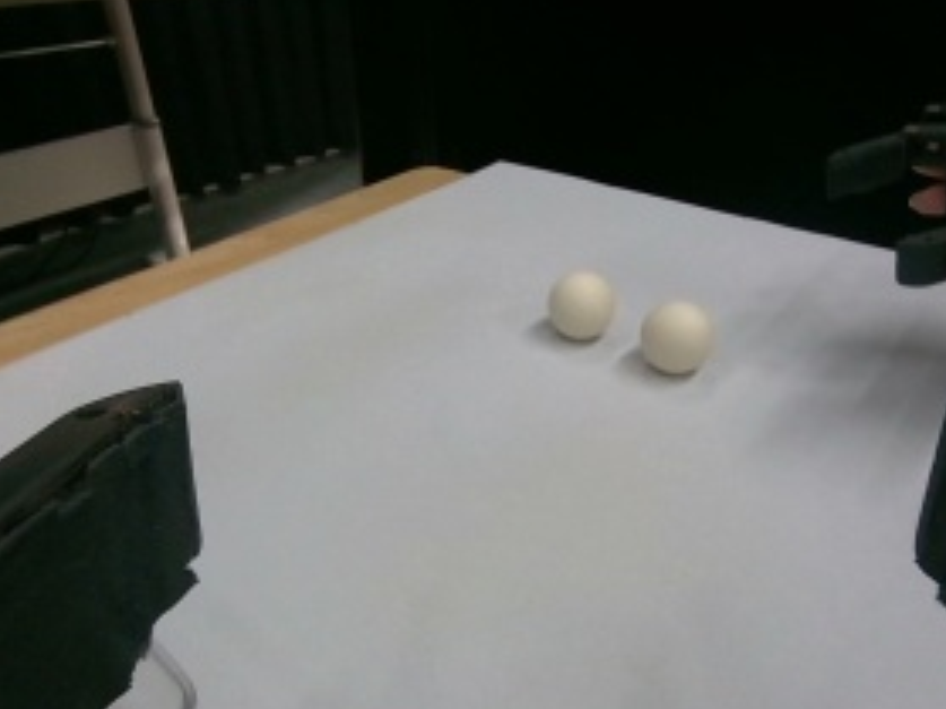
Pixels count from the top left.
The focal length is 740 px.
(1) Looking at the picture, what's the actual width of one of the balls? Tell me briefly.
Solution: Best guess: 1.6 inches.
